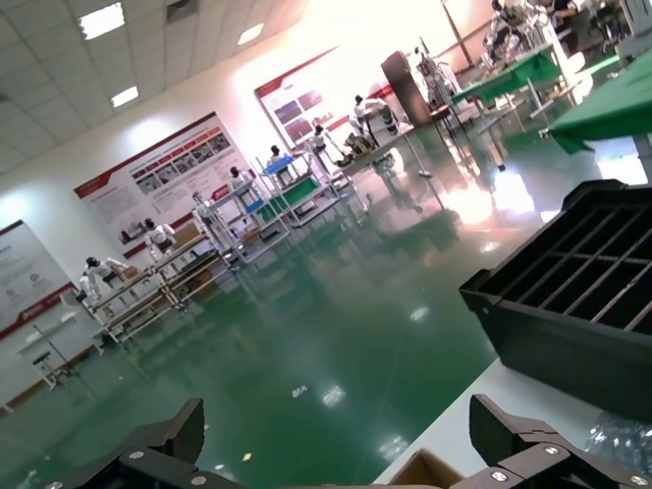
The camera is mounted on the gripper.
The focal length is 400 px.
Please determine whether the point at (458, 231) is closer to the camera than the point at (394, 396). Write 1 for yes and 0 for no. 0
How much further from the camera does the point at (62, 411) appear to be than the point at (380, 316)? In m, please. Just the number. 1.86
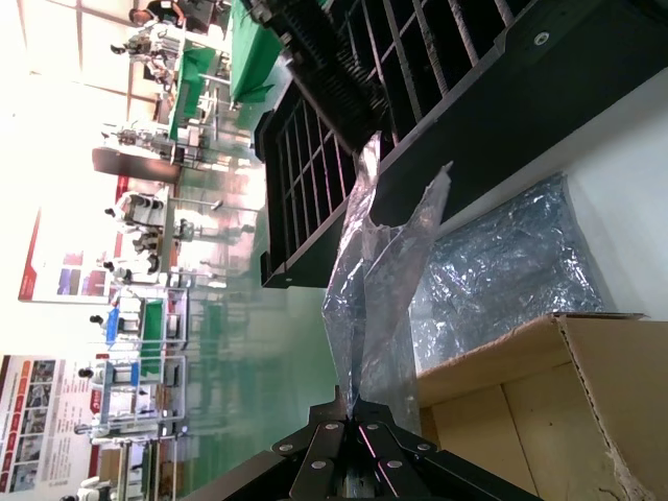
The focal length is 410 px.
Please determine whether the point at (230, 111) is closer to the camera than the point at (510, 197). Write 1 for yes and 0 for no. 0
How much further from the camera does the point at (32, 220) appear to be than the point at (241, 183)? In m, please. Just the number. 2.14
